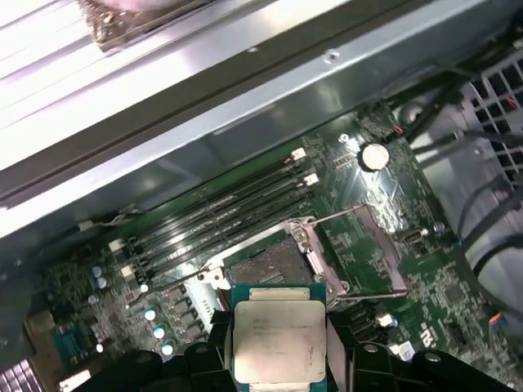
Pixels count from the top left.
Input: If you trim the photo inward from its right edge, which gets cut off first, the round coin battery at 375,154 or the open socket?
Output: The round coin battery
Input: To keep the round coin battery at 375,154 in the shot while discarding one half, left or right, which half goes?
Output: Left
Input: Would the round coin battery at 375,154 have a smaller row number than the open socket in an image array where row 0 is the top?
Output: Yes
